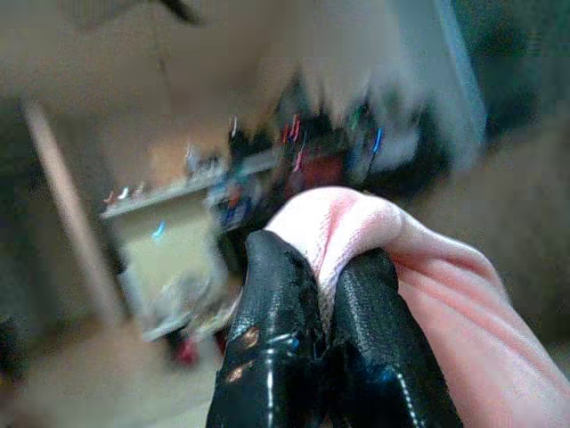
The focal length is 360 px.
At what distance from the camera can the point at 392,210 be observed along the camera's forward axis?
9.1 cm

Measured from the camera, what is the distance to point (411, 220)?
4.14 inches

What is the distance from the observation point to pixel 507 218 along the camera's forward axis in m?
0.58

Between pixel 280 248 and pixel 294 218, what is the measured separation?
0.042ft

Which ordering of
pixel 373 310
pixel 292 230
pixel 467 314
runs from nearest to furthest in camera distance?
pixel 373 310, pixel 292 230, pixel 467 314

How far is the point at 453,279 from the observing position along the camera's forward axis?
0.11 m

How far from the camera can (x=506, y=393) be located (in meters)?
0.09

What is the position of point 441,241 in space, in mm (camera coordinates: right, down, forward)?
(51, 9, 118)

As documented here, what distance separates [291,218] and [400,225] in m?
0.03

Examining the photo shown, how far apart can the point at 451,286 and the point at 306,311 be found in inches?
2.61

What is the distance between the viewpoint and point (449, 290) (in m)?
0.11

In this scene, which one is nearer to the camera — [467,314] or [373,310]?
[373,310]

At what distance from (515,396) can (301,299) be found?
2.63 inches

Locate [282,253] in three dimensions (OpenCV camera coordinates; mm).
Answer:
(-1, 9, 76)

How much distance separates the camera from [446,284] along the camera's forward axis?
0.11 meters

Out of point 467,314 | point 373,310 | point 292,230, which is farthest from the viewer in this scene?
point 467,314

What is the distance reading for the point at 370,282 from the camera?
0.227ft

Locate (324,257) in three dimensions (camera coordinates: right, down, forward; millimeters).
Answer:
(8, 10, 77)

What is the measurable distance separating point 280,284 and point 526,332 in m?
0.09

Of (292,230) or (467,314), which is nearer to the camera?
(292,230)

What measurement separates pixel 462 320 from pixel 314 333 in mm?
65

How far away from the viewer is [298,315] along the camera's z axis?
0.205 feet
